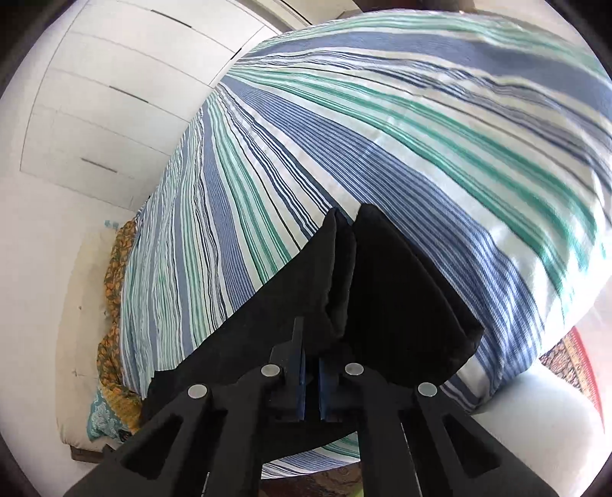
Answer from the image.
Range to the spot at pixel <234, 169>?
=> The spot at pixel <234, 169> has a depth from the camera of 16.1 inches.
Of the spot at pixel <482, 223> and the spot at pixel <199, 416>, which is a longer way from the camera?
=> Comparing the spot at pixel <482, 223> with the spot at pixel <199, 416>, the object at greater depth is the spot at pixel <482, 223>.
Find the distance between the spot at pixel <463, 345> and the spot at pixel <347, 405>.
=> The spot at pixel <347, 405> lies at a distance from the spot at pixel <463, 345> of about 3.0 inches.
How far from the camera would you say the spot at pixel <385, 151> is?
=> The depth of the spot at pixel <385, 151> is 7.7 inches.
